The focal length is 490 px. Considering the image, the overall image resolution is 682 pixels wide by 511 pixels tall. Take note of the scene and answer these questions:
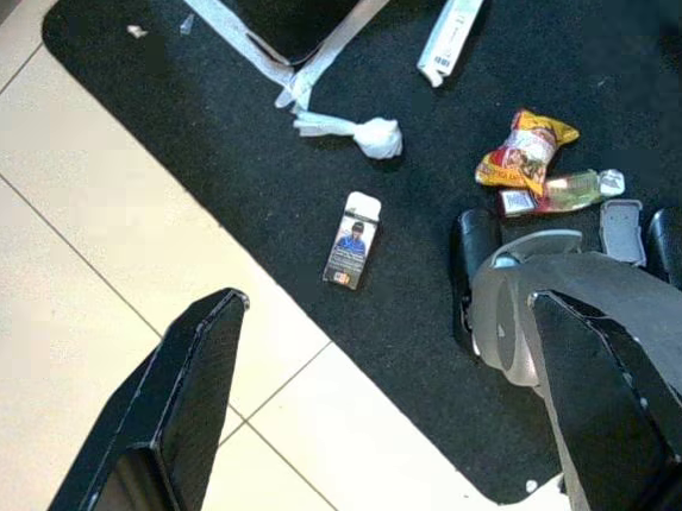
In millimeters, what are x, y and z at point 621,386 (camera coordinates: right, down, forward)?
(45, 21, 75)

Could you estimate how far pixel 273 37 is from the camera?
625 mm

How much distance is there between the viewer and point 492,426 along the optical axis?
2.215 feet

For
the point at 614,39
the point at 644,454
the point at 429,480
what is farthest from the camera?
the point at 429,480

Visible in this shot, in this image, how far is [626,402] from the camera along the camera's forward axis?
0.07m

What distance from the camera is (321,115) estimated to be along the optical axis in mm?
626

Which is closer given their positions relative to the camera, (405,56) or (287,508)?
(405,56)

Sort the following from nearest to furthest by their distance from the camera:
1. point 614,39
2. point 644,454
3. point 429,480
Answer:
point 644,454 → point 614,39 → point 429,480

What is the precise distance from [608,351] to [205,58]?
26.37 inches

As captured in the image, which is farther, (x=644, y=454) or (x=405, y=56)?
(x=405, y=56)

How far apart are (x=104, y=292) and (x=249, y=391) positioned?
260 millimetres

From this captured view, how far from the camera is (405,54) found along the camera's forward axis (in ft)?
2.00

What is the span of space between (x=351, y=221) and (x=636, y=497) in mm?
571

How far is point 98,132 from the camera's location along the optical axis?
0.68 meters

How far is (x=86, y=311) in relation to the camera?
0.73 m

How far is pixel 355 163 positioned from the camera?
640 millimetres

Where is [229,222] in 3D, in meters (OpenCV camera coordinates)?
(-0.156, -0.047, 0.677)

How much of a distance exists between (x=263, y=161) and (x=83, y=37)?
0.30 meters

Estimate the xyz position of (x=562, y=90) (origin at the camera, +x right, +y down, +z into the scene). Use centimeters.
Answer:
(28.4, -21.2, 59.7)

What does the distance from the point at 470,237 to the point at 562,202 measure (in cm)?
12.4

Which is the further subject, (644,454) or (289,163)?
(289,163)

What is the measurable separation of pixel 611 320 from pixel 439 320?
0.58 metres

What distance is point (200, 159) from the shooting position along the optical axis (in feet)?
2.19
